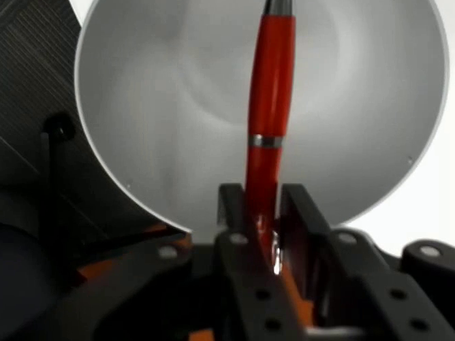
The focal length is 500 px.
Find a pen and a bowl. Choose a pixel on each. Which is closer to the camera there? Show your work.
Pen: pixel (272, 79), depth ≈ 15.5 cm
Bowl: pixel (152, 87), depth ≈ 29.6 cm
Depths: 15.5 < 29.6
Answer: pen
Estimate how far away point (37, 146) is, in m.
1.307
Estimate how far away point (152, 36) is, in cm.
27.9
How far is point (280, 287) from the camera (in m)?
0.100
